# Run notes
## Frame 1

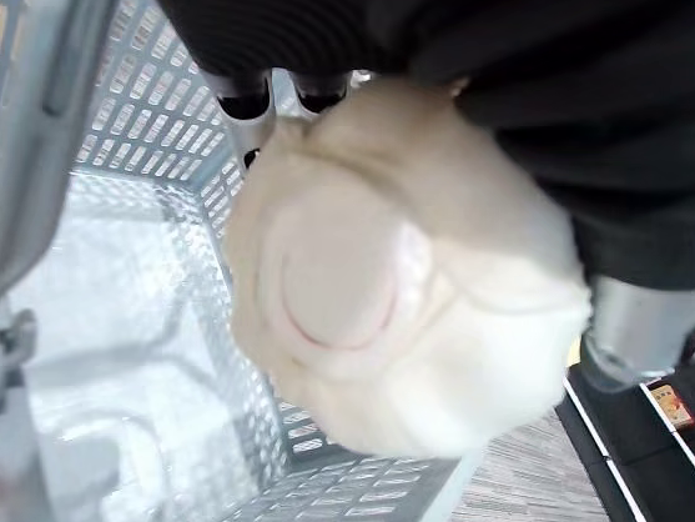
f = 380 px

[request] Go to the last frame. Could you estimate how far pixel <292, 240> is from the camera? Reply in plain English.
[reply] The camera is separated from pixel <292, 240> by 8.0 centimetres.
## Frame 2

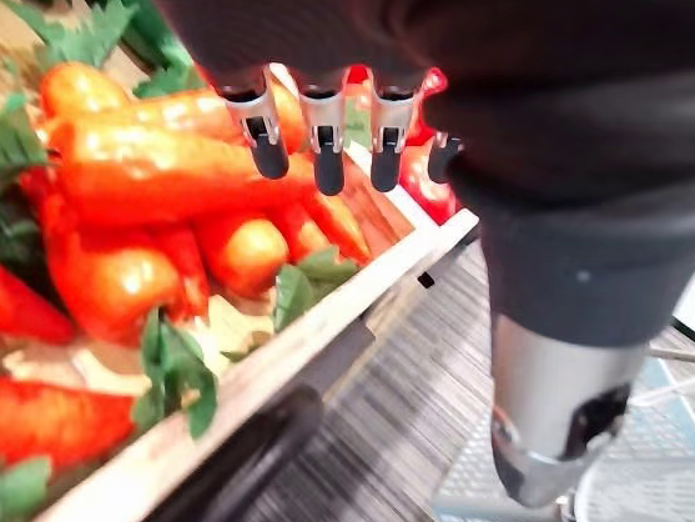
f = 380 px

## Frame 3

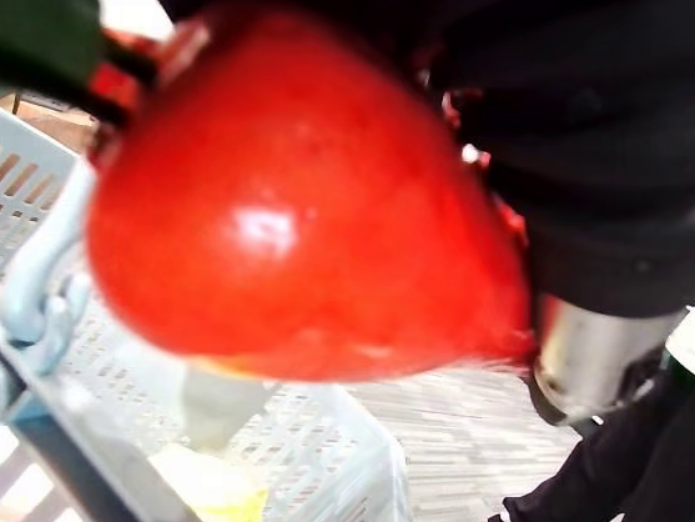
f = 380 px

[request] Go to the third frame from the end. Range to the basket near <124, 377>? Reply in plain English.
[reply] As far as I can tell, the basket near <124, 377> is 29.7 centimetres from the camera.
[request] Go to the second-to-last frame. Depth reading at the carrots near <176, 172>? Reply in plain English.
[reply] The depth of the carrots near <176, 172> is 18.6 centimetres.
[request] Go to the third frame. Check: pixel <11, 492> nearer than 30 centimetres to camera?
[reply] Yes.
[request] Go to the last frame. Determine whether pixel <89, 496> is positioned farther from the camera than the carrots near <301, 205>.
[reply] Yes.
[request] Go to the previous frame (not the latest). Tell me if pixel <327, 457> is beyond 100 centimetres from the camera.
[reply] No.
